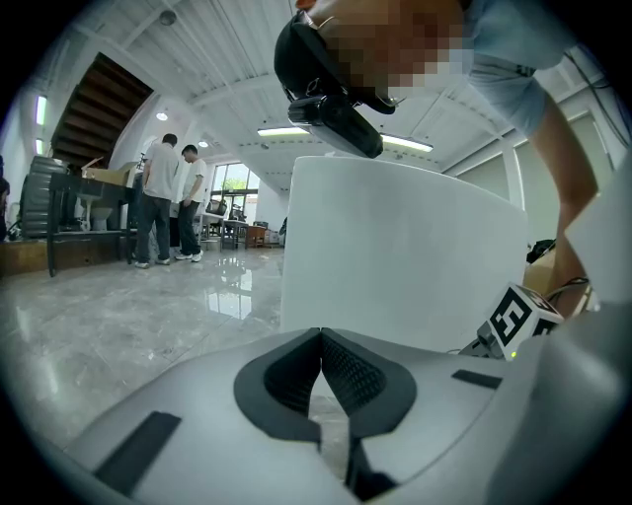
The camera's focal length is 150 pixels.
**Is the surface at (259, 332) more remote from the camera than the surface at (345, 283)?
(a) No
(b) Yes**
(b) Yes

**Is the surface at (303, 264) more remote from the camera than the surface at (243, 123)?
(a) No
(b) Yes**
(a) No

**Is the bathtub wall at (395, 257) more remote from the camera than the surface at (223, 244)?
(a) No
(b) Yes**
(a) No

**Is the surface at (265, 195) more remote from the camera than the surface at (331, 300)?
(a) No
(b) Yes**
(b) Yes

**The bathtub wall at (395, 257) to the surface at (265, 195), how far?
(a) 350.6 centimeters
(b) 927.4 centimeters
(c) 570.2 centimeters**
(c) 570.2 centimeters

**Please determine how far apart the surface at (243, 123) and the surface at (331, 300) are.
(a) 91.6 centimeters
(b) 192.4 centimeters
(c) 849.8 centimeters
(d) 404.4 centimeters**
(d) 404.4 centimeters

